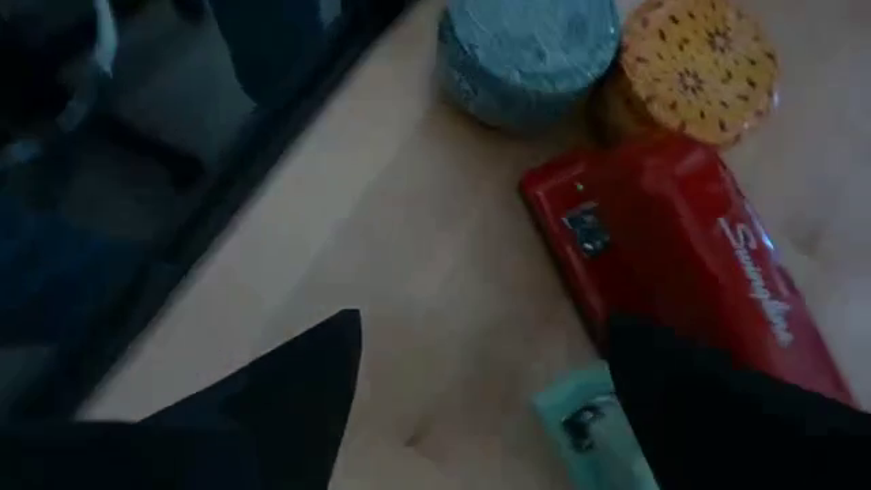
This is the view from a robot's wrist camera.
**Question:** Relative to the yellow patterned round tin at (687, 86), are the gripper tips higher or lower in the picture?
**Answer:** lower

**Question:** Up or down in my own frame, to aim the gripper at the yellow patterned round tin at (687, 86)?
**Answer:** up

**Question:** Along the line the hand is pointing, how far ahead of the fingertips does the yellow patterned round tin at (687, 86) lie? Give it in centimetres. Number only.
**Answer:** 6.5

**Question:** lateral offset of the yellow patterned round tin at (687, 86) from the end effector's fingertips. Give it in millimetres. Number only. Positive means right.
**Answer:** 75

